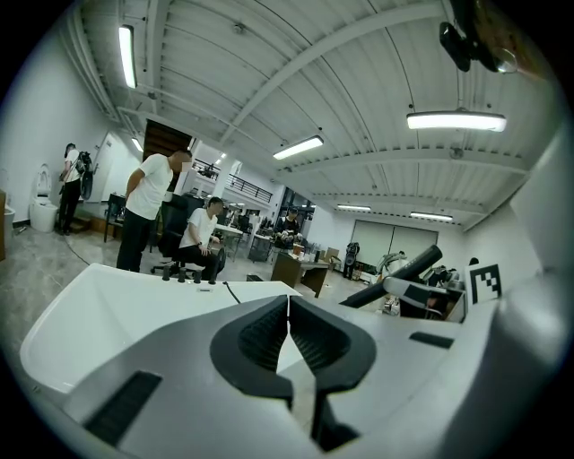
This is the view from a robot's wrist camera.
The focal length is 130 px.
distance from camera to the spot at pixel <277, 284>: 1.28m
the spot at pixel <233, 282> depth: 1.02m
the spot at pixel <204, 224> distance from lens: 1.77m
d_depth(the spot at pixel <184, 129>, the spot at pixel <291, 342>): 1.77m
